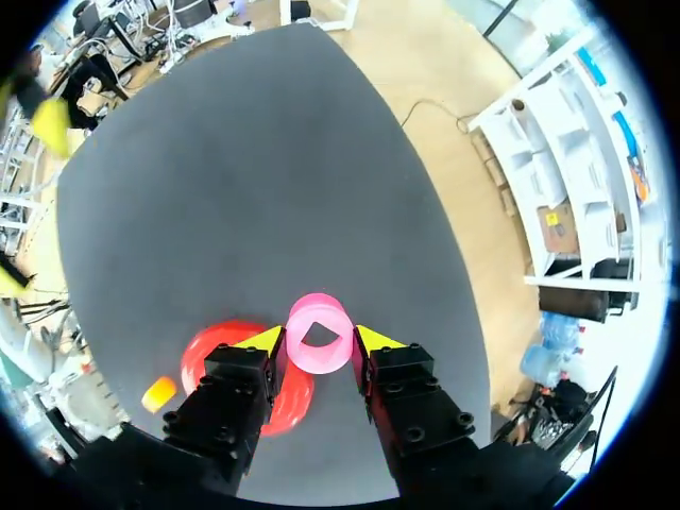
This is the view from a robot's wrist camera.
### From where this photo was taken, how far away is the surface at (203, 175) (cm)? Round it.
24 cm.

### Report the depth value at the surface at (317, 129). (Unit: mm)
Its depth is about 251 mm.

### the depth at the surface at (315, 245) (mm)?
The surface at (315, 245) sits about 249 mm away.

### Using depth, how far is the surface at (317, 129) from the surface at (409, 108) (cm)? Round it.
Best guess: 111 cm.

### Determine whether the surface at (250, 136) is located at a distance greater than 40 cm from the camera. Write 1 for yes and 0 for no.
0

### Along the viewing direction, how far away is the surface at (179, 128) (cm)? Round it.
Somewhere near 23 cm.

